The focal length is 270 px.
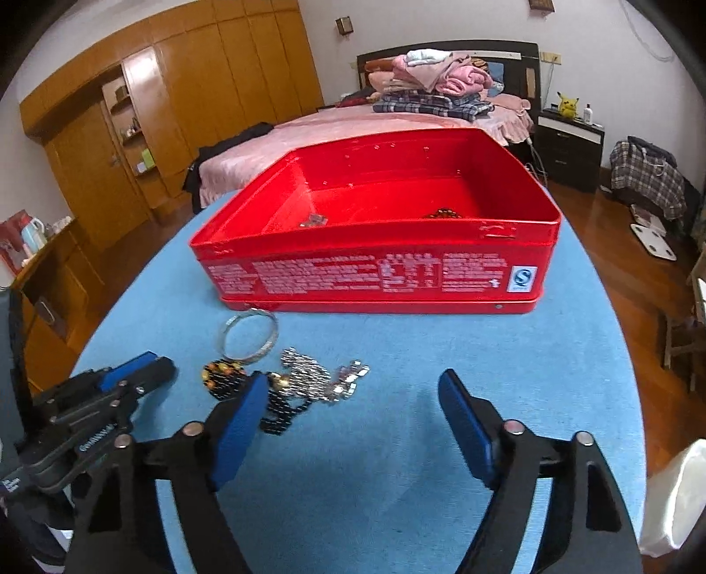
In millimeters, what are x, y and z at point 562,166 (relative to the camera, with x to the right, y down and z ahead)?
(1375, -882, 1209)

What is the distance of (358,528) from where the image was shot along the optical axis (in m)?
0.091

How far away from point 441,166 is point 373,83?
1.704 meters

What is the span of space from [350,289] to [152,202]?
3410 mm

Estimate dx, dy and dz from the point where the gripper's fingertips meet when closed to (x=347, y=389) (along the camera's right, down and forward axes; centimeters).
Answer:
(-0.4, 1.1, 1.3)

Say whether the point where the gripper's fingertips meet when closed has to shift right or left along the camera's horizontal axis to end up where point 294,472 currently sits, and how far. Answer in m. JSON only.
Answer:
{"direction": "left", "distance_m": 0.031}

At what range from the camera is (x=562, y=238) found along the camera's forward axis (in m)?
0.197

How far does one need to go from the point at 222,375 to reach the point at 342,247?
11.1cm

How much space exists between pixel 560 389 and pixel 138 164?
3494 mm

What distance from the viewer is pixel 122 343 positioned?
0.218 m

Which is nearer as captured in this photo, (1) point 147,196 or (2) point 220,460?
(2) point 220,460

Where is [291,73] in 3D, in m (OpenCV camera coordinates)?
(-0.774, -2.891, 2.472)

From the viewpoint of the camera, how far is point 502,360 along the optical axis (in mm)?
135

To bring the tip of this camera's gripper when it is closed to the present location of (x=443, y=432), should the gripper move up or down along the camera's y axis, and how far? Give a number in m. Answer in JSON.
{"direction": "down", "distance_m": 0.028}

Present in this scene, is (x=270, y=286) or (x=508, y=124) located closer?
(x=270, y=286)

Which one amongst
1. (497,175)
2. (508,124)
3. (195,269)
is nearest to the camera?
(497,175)

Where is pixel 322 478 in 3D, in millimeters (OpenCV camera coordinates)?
(-15, 86, 112)

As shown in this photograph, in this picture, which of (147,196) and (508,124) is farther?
(147,196)

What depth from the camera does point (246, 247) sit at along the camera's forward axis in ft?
0.515

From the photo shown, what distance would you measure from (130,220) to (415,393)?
12.234ft

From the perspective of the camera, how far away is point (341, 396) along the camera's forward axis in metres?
0.141

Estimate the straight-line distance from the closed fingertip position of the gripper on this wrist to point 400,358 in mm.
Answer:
35

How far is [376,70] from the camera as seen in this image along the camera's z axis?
1.336 metres

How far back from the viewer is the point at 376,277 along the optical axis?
154 millimetres

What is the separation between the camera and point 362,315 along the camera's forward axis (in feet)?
0.591

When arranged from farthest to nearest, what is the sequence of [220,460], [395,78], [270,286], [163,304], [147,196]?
[147,196]
[395,78]
[163,304]
[270,286]
[220,460]

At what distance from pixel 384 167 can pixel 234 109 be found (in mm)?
3189
